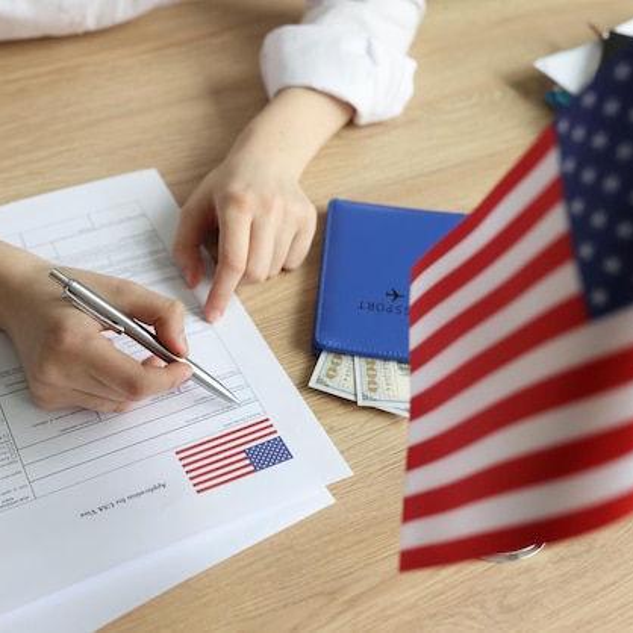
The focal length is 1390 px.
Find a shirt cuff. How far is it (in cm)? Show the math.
Location: (339, 68)
Edge pixels: (264, 46), (412, 90)
Apparent size = √((412 − 264)² + (90 − 46)²) = 154 px
True size ≈ 11.3 cm
Depth = focal length × true size ÷ apparent size = 1390 × 11.3 ÷ 154 = 102.0 cm
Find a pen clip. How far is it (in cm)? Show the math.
Location: (91, 311)
Edge pixels: (62, 289), (121, 332)
Apparent size = √((121 − 62)² + (332 − 289)²) = 73 px
True size ≈ 4.2 cm
Depth = focal length × true size ÷ apparent size = 1390 × 4.2 ÷ 73 = 80.0 cm
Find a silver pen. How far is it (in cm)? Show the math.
Location: (132, 330)
Edge pixels: (50, 274), (238, 402)
Apparent size = √((238 − 50)² + (402 − 274)²) = 227 px
True size ≈ 13.2 cm
Depth = focal length × true size ÷ apparent size = 1390 × 13.2 ÷ 227 = 80.8 cm
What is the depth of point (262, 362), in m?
0.847
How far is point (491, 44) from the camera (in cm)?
110.0
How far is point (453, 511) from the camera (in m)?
0.672
